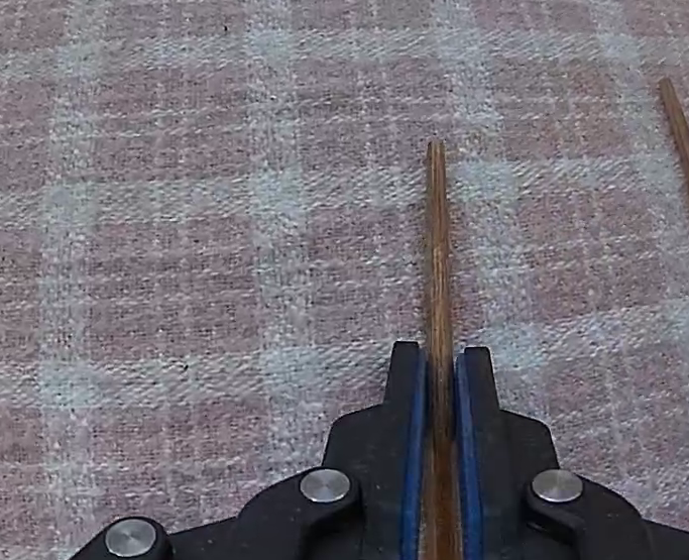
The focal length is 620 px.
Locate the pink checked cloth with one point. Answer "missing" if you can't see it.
column 47, row 96
